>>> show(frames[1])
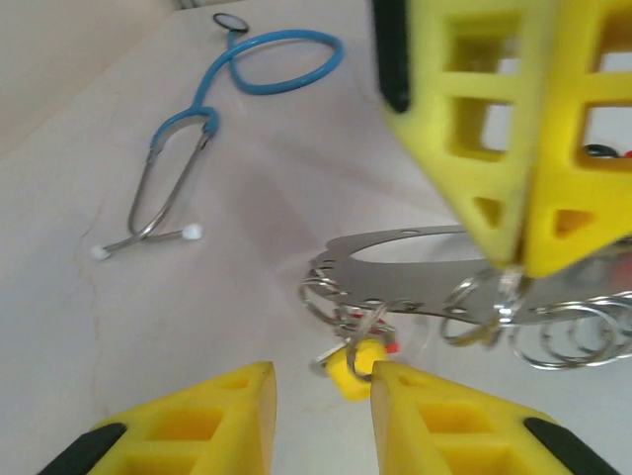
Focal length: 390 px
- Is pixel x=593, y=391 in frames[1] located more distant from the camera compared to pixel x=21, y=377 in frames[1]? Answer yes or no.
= no
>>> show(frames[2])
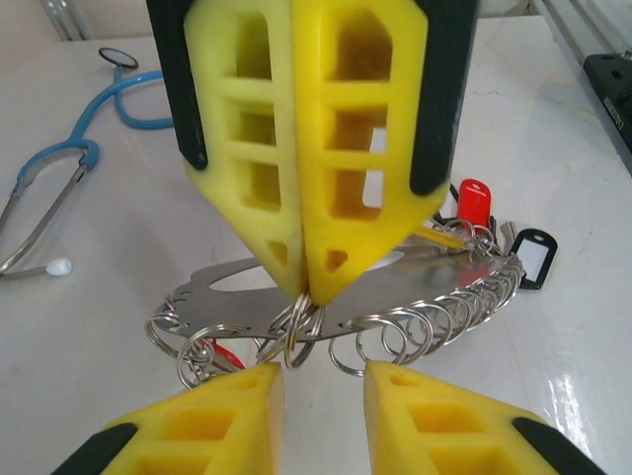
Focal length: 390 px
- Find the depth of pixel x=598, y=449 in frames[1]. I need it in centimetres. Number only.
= 14.3
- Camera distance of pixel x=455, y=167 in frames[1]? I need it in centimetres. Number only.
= 6.4
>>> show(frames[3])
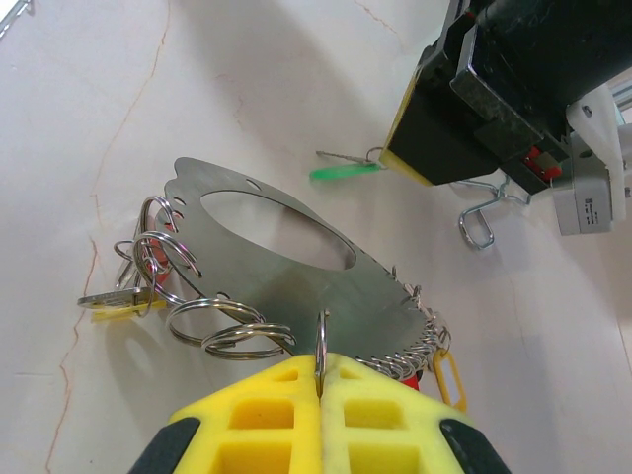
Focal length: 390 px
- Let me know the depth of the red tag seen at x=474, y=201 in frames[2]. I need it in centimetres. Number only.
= 24.4
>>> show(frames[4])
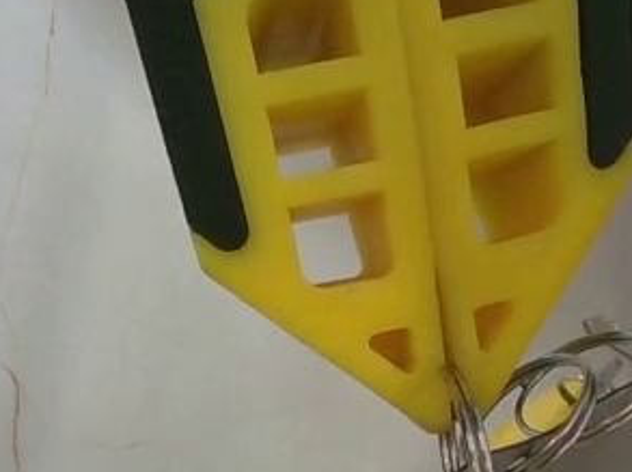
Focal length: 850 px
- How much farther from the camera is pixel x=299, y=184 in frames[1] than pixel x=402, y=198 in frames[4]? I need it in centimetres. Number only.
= 18.9
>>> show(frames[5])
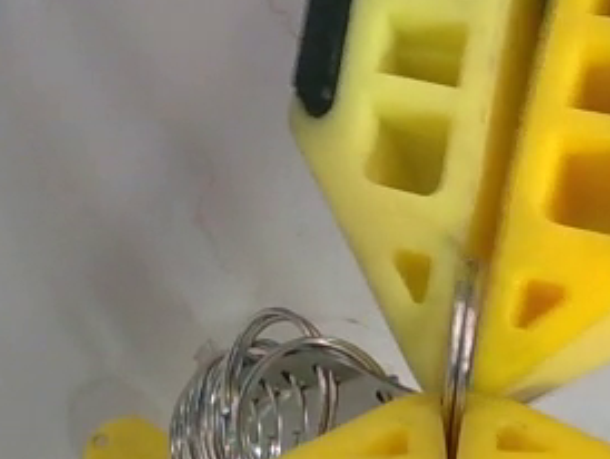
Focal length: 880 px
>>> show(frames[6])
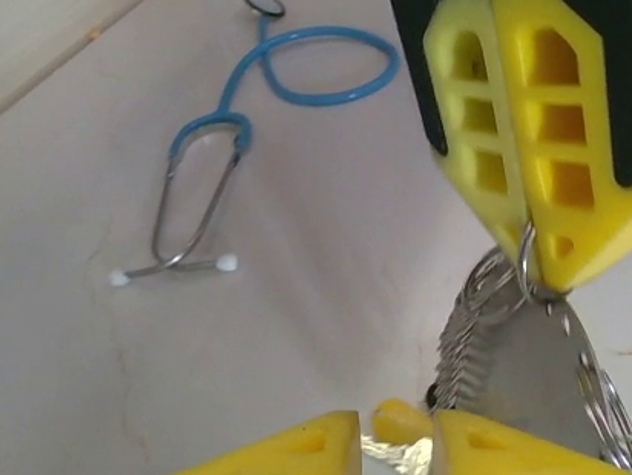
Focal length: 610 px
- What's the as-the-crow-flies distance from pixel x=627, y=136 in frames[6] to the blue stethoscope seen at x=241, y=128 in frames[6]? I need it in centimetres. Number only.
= 43.4
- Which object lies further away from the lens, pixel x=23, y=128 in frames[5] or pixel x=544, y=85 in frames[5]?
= pixel x=23, y=128 in frames[5]
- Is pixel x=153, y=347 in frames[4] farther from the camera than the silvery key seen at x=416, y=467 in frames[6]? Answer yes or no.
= no
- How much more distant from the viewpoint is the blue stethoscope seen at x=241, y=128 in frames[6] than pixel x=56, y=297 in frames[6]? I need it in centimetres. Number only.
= 7.8
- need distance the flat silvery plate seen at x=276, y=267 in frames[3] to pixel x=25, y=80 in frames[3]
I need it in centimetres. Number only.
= 13.5
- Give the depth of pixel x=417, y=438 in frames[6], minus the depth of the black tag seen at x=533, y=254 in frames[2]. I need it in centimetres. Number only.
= 7.2
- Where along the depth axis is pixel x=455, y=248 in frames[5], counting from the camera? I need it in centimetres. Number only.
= 9.9
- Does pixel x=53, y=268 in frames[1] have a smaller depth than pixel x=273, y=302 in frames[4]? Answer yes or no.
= no
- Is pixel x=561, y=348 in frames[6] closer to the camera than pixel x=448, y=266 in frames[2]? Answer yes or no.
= yes
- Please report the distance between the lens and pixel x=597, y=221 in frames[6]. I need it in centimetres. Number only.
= 10.1
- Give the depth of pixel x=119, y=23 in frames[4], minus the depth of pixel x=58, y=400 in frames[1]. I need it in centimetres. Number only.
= 8.2
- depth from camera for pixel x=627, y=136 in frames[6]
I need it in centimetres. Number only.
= 8.7
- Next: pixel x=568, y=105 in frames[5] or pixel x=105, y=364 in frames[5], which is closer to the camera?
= pixel x=568, y=105 in frames[5]
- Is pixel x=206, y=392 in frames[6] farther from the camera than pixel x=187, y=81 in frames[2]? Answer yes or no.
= yes
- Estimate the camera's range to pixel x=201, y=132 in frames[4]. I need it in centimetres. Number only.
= 8.7
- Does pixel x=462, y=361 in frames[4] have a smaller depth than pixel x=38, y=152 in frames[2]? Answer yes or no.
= yes
